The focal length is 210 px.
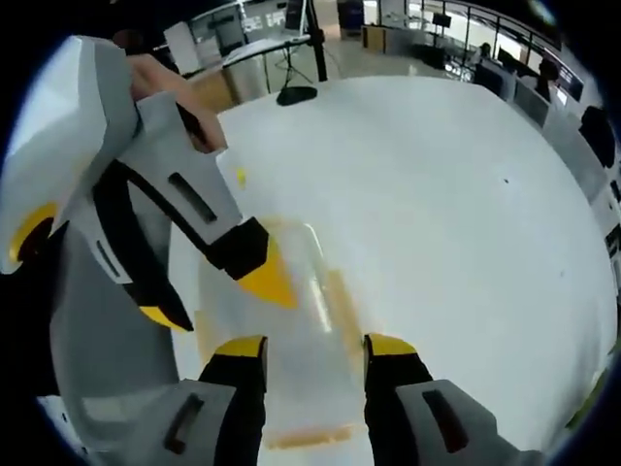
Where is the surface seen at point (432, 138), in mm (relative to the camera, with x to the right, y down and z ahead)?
(222, -189, 305)

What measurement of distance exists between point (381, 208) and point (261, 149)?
0.766 feet

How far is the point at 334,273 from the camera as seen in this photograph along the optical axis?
21.7 cm

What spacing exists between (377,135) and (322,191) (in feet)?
0.539

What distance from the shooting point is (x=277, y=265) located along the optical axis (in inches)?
3.64

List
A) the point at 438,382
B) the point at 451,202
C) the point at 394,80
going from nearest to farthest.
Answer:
the point at 438,382 < the point at 451,202 < the point at 394,80

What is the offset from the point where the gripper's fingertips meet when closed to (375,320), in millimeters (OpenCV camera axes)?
(50, 26, 60)

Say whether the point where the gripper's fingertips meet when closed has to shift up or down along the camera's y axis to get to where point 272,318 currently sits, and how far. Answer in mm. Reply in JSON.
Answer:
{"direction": "down", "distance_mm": 29}

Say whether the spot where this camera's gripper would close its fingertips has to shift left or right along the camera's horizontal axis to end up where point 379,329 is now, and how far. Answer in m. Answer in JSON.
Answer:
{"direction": "right", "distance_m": 0.054}

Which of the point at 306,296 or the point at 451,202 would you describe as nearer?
the point at 306,296

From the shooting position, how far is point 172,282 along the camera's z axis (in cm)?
23.7

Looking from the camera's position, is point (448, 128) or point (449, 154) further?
point (448, 128)

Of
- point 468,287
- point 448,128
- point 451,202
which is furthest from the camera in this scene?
point 448,128

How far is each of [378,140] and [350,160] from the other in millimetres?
76

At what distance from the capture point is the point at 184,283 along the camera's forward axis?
0.233 m

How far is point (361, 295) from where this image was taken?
20.2 cm

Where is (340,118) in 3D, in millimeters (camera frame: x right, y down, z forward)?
(52, -238, 355)

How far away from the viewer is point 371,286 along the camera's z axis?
0.204 meters

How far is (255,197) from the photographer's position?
28.2 centimetres

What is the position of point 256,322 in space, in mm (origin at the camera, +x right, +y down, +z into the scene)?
(-61, 90, 201)

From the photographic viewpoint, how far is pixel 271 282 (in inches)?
3.79

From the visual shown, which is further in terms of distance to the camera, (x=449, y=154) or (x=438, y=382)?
(x=449, y=154)

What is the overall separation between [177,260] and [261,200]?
0.509ft

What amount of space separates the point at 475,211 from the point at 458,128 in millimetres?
239

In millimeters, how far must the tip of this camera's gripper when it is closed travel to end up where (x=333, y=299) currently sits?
77

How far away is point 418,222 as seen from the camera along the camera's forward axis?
23.0 cm

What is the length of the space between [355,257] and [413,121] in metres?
0.324
